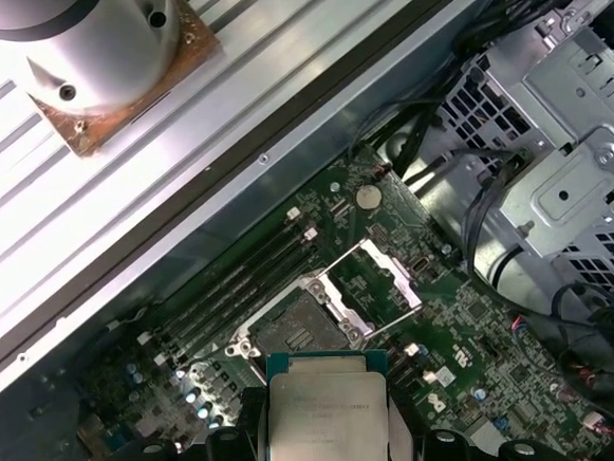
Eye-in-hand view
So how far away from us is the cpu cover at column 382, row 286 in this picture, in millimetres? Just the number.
329
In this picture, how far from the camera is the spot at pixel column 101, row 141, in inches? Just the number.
14.0
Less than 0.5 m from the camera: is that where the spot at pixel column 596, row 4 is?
yes
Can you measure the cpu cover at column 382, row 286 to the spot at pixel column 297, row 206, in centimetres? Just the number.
9.1
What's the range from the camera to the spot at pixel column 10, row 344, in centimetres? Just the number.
18.0
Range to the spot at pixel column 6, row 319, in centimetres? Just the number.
34.5
